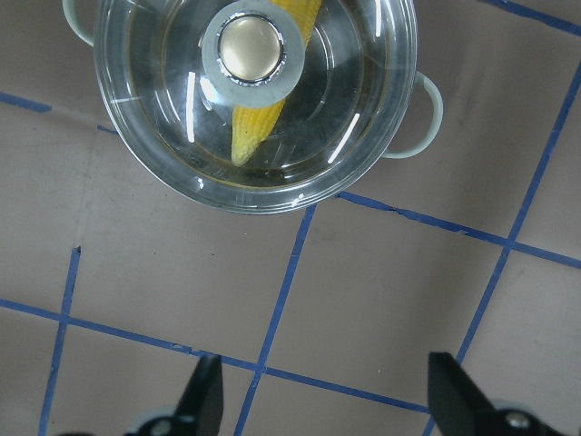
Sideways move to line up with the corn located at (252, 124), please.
Probably 1.9 inches left.
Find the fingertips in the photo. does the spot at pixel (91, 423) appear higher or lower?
The spot at pixel (91, 423) is lower in the photo.
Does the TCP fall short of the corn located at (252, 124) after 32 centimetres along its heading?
no
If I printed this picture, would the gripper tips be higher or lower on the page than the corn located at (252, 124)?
In the picture, the gripper tips appear lower than the corn located at (252, 124).
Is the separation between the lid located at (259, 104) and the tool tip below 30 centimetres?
yes
